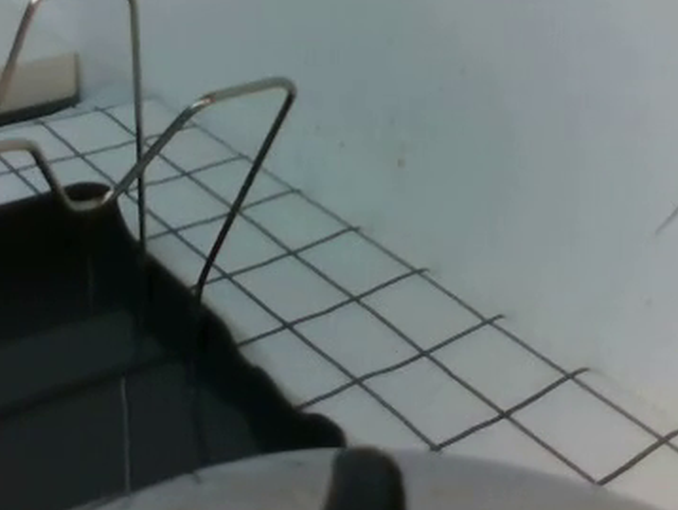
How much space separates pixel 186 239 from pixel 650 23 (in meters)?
0.267

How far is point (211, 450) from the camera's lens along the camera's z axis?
46.6cm

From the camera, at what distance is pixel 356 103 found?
594mm

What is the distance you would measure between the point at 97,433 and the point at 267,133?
244mm

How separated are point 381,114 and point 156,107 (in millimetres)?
204

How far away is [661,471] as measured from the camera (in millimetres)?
491

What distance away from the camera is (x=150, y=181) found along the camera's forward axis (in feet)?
2.167

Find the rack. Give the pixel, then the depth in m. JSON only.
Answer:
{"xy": [10, 313], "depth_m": 0.529}

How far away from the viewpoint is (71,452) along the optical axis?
1.496 ft

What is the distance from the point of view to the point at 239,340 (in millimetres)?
538

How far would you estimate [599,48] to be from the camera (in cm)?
48.2

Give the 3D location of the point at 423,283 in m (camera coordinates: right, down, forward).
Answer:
(0.043, 0.015, 0.593)

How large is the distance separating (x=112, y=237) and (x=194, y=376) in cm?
11.8

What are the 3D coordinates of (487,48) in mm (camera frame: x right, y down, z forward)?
(67, -94, 523)

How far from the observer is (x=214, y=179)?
669mm
